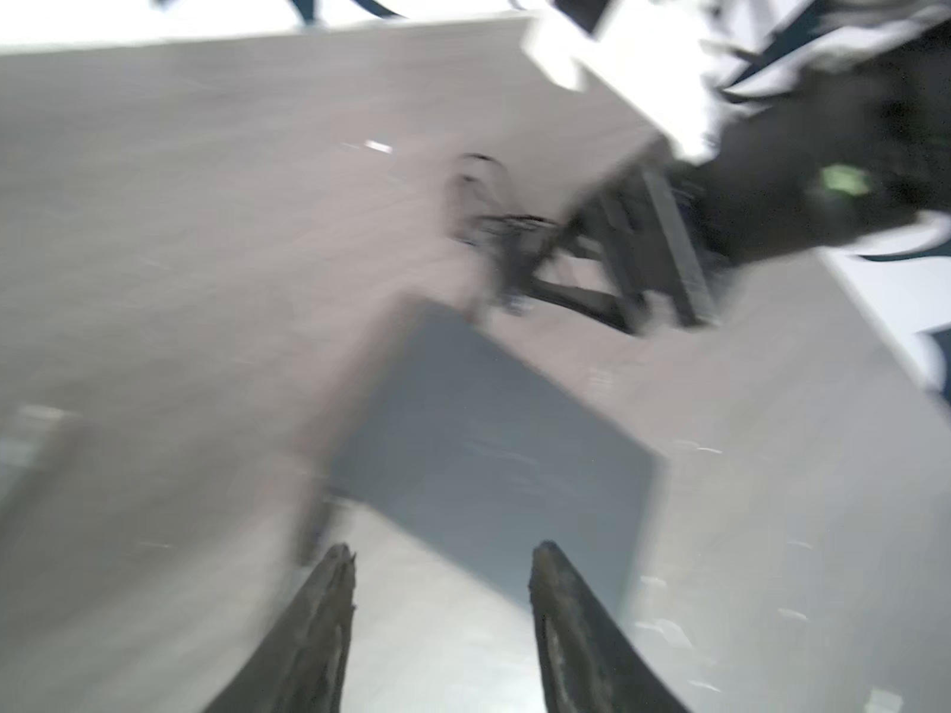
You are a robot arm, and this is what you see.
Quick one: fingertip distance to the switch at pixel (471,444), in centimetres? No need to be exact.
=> Close to 10 cm.
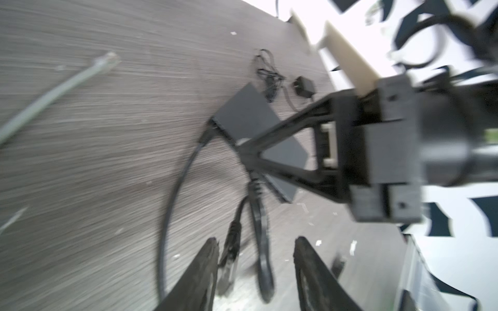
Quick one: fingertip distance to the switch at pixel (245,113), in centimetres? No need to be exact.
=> Close to 18 cm.
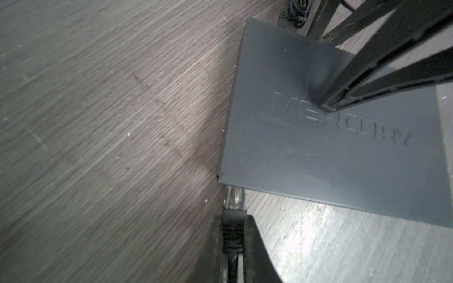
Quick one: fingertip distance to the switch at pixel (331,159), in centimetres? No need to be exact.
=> Close to 7 cm.
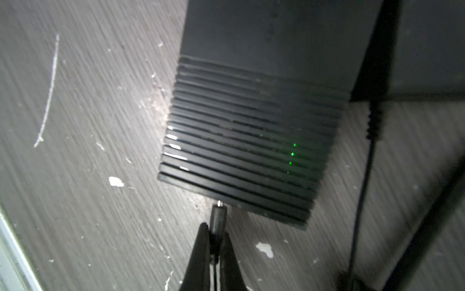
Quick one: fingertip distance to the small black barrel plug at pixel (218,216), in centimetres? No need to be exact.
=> Close to 2 cm.
